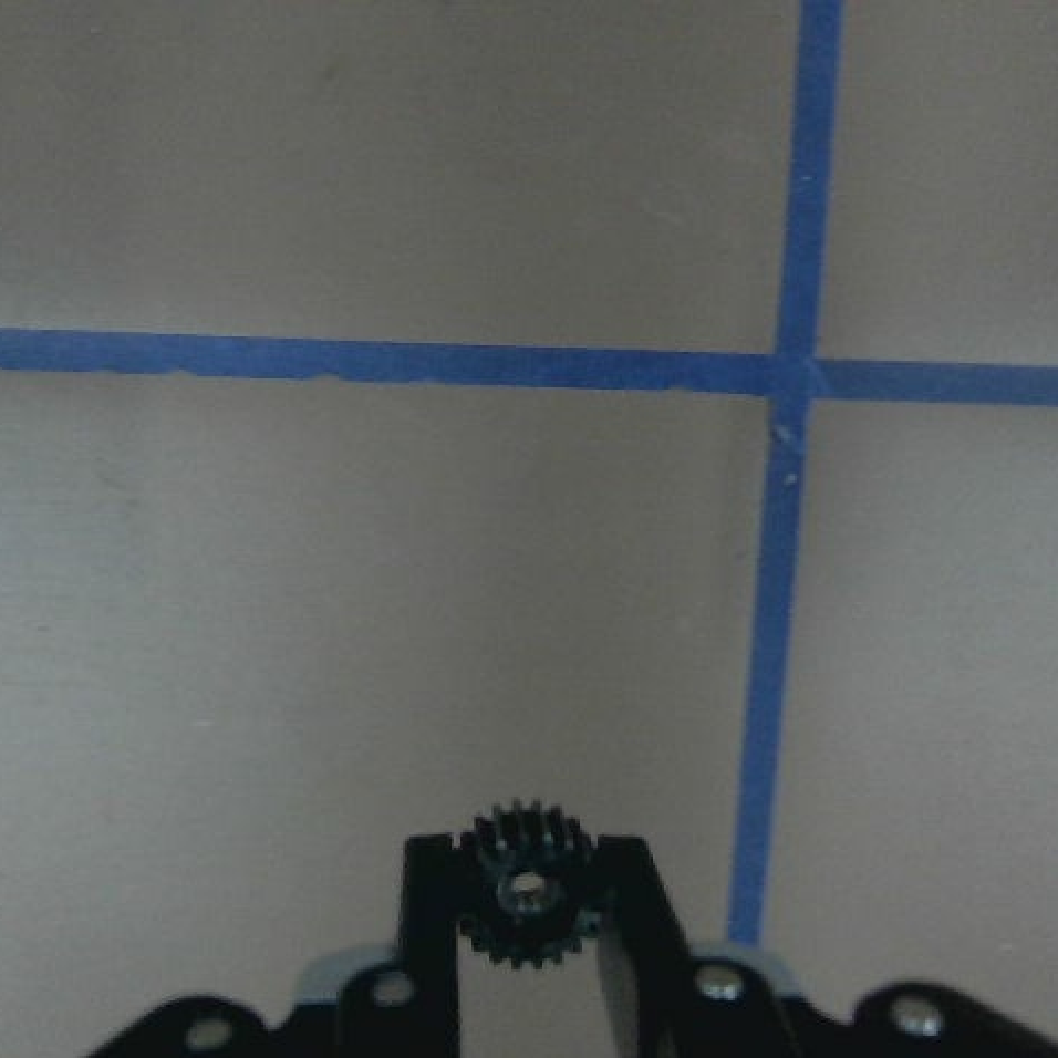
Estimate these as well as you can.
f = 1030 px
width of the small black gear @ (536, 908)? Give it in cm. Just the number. 1.7
